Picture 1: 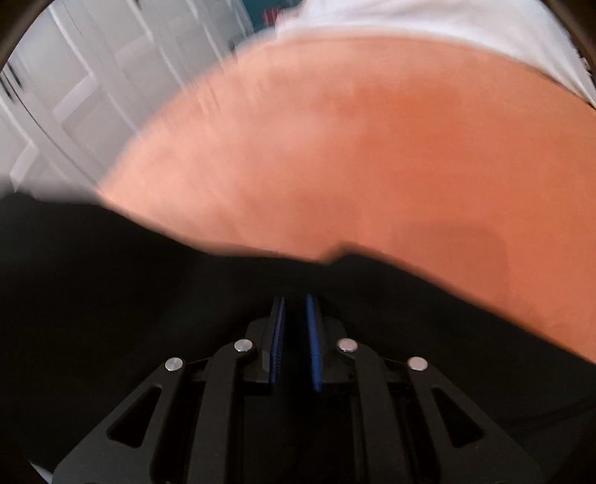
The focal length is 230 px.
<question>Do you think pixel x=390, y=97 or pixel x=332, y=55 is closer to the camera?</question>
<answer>pixel x=390, y=97</answer>
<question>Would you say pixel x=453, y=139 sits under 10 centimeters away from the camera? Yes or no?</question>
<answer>no</answer>
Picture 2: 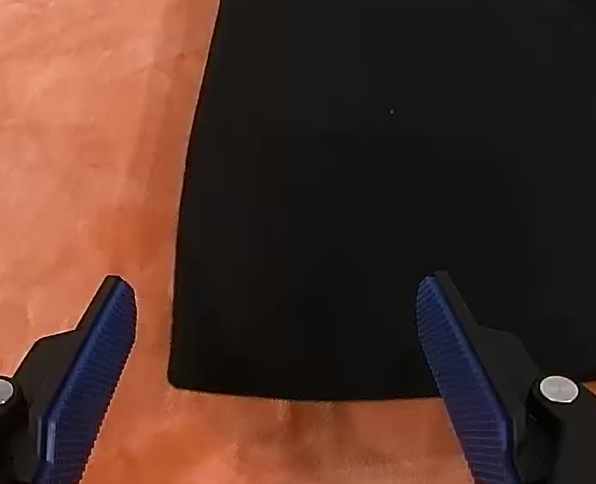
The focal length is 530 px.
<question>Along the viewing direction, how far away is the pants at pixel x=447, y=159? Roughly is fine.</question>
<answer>approximately 22 centimeters</answer>
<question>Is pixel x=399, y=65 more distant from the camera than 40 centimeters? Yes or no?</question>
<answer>no</answer>
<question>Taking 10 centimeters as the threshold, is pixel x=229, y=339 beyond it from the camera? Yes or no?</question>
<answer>yes</answer>
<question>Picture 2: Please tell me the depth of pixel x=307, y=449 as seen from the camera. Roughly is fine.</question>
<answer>approximately 19 centimeters</answer>
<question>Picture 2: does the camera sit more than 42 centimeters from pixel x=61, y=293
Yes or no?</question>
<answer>no</answer>
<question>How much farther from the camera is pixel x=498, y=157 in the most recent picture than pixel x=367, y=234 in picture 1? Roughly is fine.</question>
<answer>9 centimeters</answer>
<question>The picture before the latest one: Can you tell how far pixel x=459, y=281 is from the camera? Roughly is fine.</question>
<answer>approximately 10 centimeters</answer>
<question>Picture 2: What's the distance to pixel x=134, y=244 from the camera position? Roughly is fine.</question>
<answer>approximately 22 centimeters</answer>
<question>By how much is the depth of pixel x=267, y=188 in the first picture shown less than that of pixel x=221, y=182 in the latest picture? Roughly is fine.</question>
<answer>3 centimeters</answer>
